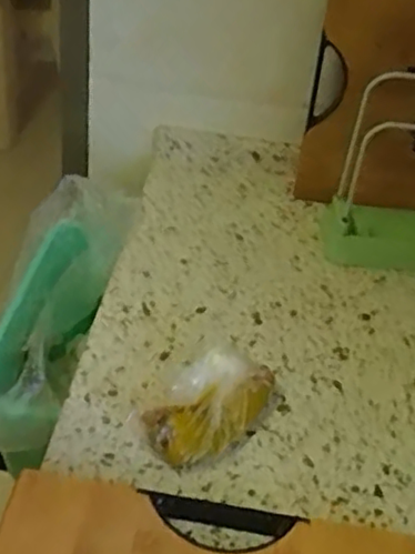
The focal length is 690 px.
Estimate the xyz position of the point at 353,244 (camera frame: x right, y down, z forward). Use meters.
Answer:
(0.162, -0.037, 0.774)

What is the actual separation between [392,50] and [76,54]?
384 millimetres

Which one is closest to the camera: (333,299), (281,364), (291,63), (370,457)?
(370,457)

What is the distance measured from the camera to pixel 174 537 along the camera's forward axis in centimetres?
48.8

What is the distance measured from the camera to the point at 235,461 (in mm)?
567

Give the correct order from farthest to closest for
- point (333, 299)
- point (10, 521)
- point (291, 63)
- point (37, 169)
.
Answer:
point (37, 169) → point (291, 63) → point (333, 299) → point (10, 521)

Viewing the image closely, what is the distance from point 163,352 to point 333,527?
213 millimetres

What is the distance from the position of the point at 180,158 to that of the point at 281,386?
0.37 metres

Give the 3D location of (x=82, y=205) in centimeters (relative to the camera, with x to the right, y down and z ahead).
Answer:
(-15.0, -8.6, 82.6)

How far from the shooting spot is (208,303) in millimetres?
699

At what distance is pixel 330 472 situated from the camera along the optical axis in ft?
1.87

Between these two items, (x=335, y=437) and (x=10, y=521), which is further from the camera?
(x=335, y=437)

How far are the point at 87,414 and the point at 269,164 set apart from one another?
0.43m

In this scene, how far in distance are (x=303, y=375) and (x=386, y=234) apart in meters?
0.22

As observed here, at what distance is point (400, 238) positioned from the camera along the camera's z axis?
2.540 ft

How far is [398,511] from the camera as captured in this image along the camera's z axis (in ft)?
1.81

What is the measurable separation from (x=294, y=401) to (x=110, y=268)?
0.821 feet

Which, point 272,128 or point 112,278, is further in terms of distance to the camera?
point 272,128

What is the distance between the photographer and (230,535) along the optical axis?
520 mm

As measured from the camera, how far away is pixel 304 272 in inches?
29.61

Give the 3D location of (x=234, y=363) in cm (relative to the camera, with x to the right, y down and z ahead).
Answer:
(2.3, 7.2, 60.4)

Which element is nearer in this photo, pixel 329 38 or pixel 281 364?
pixel 281 364

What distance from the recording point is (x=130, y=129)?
89.0cm
